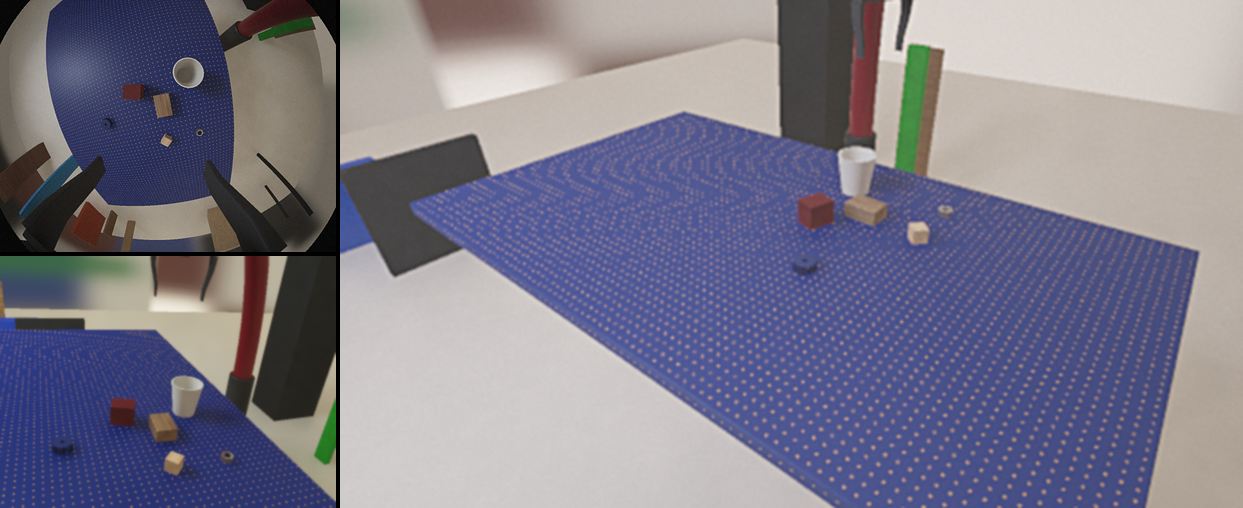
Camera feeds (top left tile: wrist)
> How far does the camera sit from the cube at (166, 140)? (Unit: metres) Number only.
0.413
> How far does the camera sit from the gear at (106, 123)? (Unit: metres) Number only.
0.403
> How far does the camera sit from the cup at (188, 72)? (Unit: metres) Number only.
0.359
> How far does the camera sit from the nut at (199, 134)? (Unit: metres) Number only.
0.432
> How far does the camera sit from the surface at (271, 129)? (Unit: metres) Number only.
1.301
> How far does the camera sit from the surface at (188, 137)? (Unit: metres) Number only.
0.442
